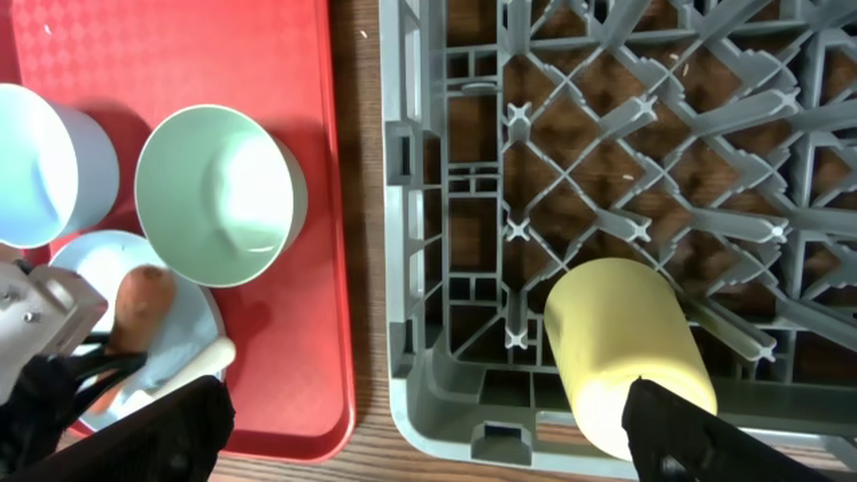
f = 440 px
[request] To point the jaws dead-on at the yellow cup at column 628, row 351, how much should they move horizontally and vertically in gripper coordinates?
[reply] right 8.6 centimetres / down 4.7 centimetres
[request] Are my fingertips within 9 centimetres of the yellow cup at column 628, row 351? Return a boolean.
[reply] false
